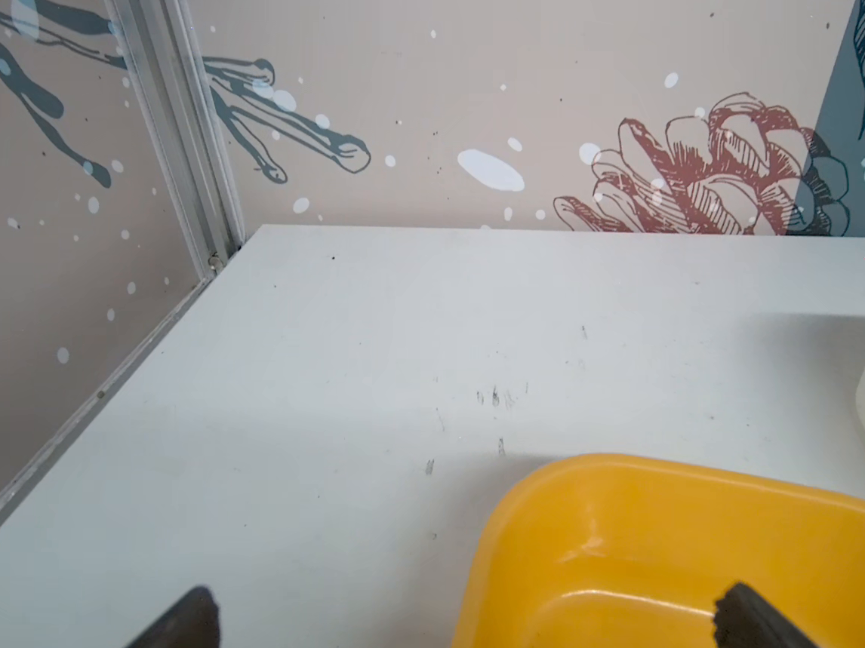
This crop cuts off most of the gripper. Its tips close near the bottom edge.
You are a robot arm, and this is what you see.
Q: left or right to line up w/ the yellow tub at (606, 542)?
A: right
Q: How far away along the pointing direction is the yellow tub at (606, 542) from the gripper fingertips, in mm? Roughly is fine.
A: 82
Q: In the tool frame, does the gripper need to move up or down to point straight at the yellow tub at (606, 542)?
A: down
